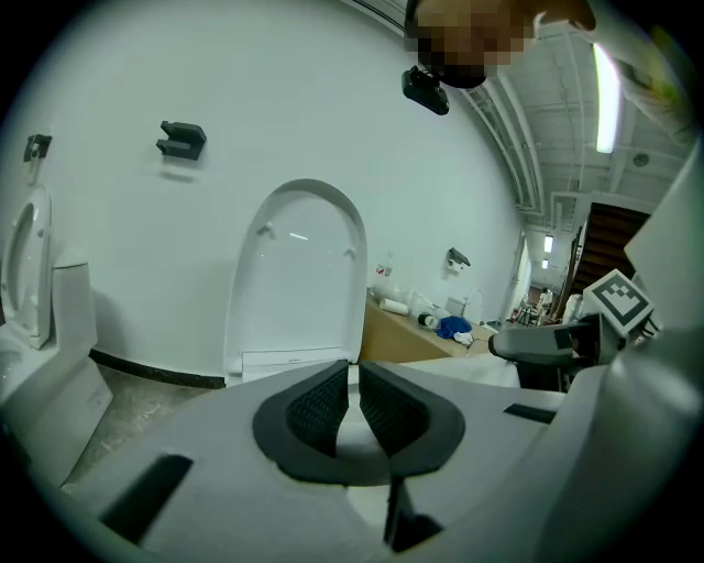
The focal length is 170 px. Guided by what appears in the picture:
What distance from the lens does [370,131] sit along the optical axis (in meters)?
0.667

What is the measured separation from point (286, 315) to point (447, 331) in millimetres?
475

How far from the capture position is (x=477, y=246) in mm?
1387

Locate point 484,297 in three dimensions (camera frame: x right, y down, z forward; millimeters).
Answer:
(1683, 229, 1767)

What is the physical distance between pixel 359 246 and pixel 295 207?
0.735ft

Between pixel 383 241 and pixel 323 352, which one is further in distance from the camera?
pixel 383 241

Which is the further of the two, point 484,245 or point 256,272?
point 484,245

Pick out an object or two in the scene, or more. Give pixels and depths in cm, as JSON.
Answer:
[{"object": "raised lid", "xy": [297, 274], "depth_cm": 43.5}]

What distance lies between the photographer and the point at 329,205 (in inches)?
18.47

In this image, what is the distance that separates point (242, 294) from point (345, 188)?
1.977 ft

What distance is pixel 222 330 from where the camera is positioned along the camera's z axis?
1.940 ft

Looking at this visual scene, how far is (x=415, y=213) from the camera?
908mm

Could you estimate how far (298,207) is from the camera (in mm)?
418

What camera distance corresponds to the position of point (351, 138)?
63.8cm

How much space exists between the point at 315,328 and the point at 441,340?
0.359m

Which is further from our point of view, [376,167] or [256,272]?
[376,167]

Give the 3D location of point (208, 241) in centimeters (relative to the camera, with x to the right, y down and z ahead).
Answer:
(-52.3, -14.0, 49.8)

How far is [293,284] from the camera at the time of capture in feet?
1.409
